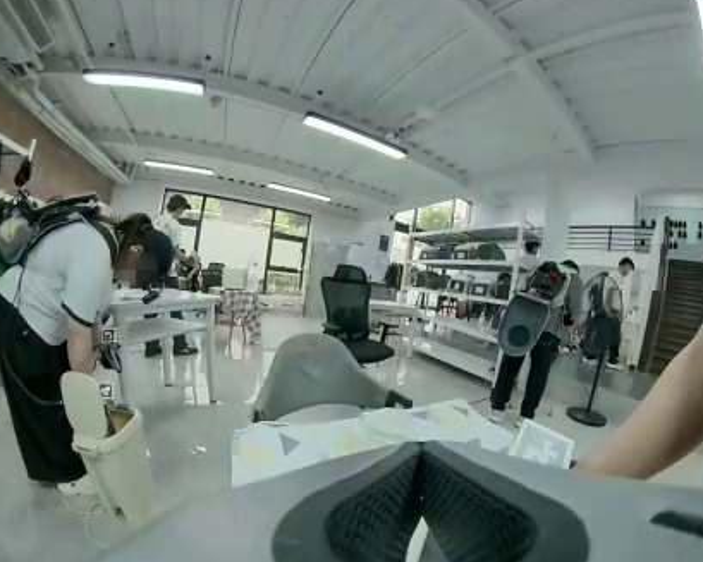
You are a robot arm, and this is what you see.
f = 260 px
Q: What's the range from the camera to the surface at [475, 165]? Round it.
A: 11 feet
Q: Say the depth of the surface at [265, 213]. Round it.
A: 19 feet
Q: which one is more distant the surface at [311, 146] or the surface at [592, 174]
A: the surface at [311, 146]
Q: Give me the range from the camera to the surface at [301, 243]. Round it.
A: 19 feet
